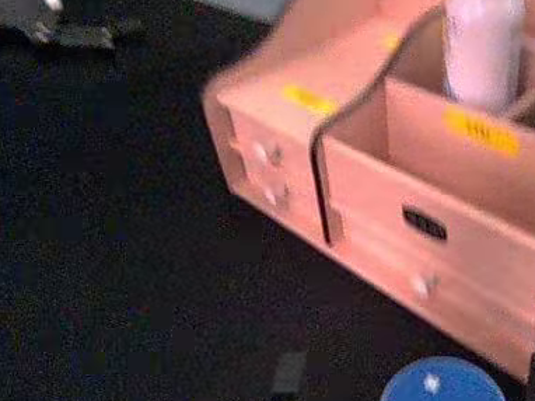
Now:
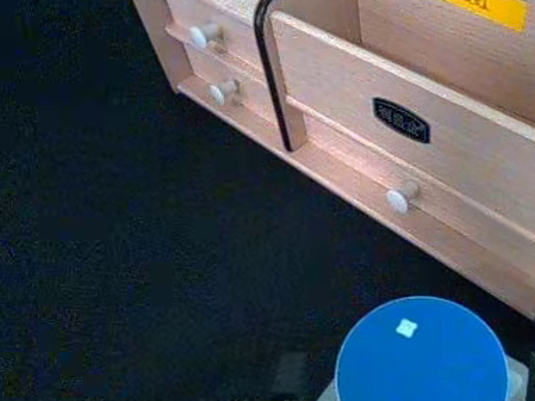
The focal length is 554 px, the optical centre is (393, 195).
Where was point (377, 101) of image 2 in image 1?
[405, 208]
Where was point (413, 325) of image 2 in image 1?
[437, 378]
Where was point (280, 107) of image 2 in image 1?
[325, 210]
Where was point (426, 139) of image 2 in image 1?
[443, 237]
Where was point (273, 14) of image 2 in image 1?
[325, 140]
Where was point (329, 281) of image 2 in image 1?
[363, 351]
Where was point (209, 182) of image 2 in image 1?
[261, 269]
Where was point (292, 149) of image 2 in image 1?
[331, 243]
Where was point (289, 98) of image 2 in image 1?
[332, 204]
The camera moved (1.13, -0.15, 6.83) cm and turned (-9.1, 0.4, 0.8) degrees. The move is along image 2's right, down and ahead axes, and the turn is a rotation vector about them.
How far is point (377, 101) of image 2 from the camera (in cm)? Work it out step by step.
Same point in image 1: (405, 208)
Lens distortion: small
With the camera's turn undone = (405, 208) rotated by (9.1, -0.4, -0.8) degrees = (401, 119)
Disparity in x = 401 − 377 = 24 px
Pixels from centre = 401 − 393 = 8 px
Depth = (focal length × move right − pixels from centre × move ahead) / disparity = (554 × 1.13 − 8 × 6.83) / 24 = (626.02 − 54.64) / 24 = 571.38 / 24 = 23.8 cm
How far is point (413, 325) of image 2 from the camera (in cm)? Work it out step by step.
Same point in image 1: (437, 378)
Lens distortion: small
With the camera's turn undone = (437, 378) rotated by (9.1, -0.4, -0.8) degrees = (433, 284)
Disparity in y = 284 − 325 = -41 px
Pixels from centre = 284 − 195 = 89 px
Depth = (focal length × move down − pixels from centre × move ahead) / disparity = (554 × (-0.15) − 89 × 6.83) / (-41) = (-83.1 − 607.87) / (-41) = -690.97 / (-41) = 16.9 cm
